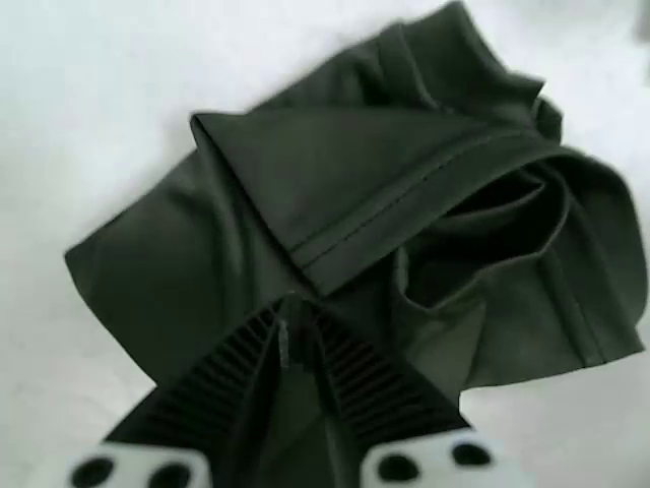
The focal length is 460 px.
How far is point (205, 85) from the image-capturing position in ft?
0.528

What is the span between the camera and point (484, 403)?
7.80 inches

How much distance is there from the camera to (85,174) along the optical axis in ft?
0.570

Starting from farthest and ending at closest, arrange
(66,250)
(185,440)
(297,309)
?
(66,250), (297,309), (185,440)

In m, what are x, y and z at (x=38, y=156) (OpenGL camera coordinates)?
(-0.102, 0.030, -0.172)

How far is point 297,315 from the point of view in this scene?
0.122 m

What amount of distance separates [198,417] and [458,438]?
4.7 centimetres

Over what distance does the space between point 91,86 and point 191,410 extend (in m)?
0.126

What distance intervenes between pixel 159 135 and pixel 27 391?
0.438ft

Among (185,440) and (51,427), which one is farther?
(51,427)

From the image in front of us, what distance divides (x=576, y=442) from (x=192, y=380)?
0.189m

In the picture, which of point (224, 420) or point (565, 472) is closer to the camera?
point (224, 420)

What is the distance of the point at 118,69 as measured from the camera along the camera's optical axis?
0.160 m

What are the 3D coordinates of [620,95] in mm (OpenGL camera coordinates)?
(106, 50, -161)

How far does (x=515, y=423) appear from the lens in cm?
20.2

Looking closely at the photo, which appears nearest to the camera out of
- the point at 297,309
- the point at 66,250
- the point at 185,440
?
the point at 185,440

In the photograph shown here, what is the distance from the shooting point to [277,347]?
0.114m

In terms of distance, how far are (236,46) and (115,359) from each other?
0.139 metres

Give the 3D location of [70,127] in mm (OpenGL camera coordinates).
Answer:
(-88, 40, -168)

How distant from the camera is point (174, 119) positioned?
0.165m

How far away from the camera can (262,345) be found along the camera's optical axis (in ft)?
0.349

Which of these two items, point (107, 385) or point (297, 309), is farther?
point (107, 385)

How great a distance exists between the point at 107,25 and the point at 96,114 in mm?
30
